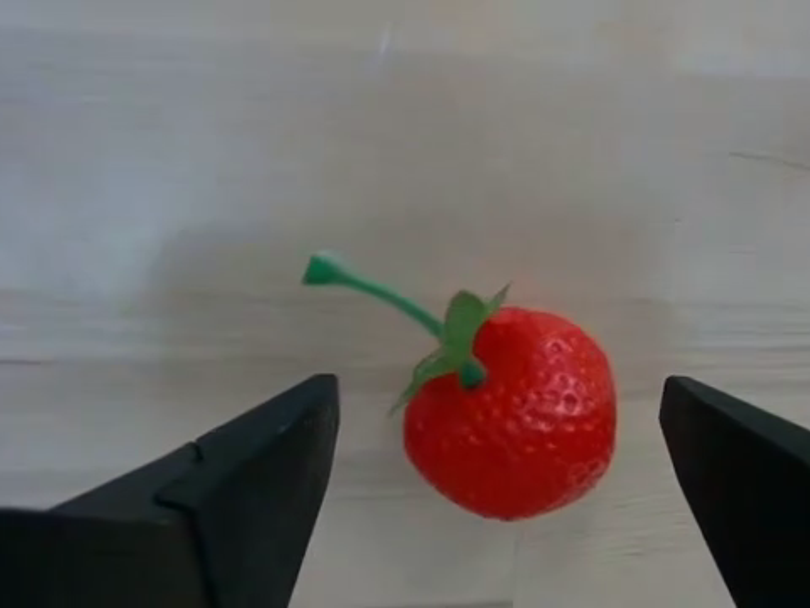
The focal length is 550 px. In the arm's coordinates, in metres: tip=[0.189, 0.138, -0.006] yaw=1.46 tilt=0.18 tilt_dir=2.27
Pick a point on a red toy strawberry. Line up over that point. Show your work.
Red toy strawberry: at (510, 396)
Spot straight below the gripper: (514, 404)
Gap right in the picture ≈ -0.001 m
Gap up in the picture ≈ 0.004 m
Picture right, in the arm's axes = (cos(yaw), sin(yaw)) = (cos(1.46), sin(1.46)) = (0.111, 0.994)
Picture up, in the arm's axes = (-sin(yaw), cos(yaw)) = (-0.994, 0.111)
Move = gap right · picture right + gap up · picture up = -0.001 · (0.111, 0.994) + 0.004 · (-0.994, 0.111) = (-0.004, -0.001) m
New position = tip + move = (0.189, 0.138) + (-0.004, -0.001) = (0.185, 0.137) m
Length of the move = √((-0.004)² + (-0.001)²) = 0.004 m
Already lined up (within 0.02 m)? 0.004 < 0.02, so yes
